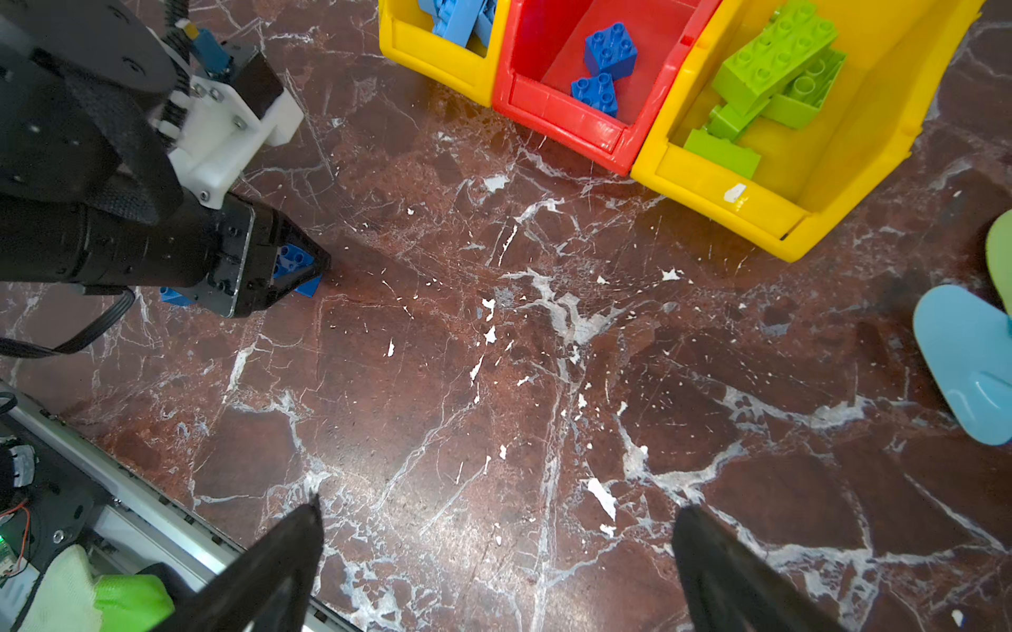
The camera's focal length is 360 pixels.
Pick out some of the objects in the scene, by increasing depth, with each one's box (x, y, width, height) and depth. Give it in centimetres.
- green plastic object: [712, 0, 126, 112]; 22.9 cm
- green plastic object: [684, 130, 77, 49]; 23.8 cm
- green plastic object: [704, 99, 65, 43]; 24.5 cm
- green plastic object: [761, 48, 85, 81]; 25.4 cm
- yellow plastic bin: [631, 0, 352, 262]; 26.1 cm
- green plastic object: [94, 575, 80, 57]; 26.5 cm
- red plastic bin: [493, 0, 227, 175]; 29.0 cm
- yellow plastic bin: [378, 0, 132, 107]; 30.0 cm

